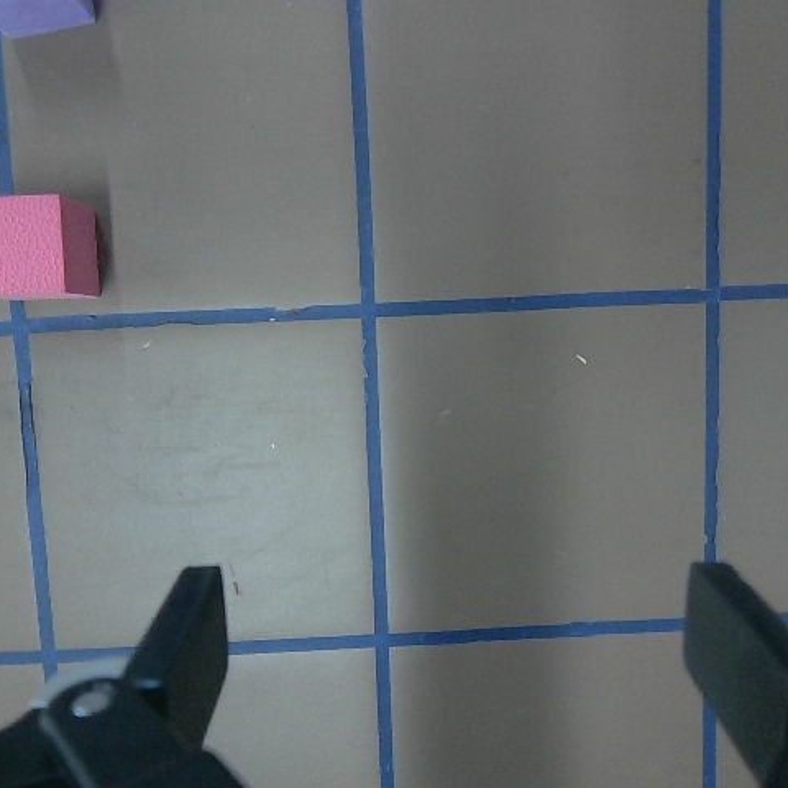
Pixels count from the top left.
[INFO] horizontal and vertical TCP correction for the pink block at x=30, y=245: Left: 24.1 cm and up: 6.2 cm.
[INFO] remaining stroke from fingertips to the pink block at x=30, y=245: 31.8 cm.
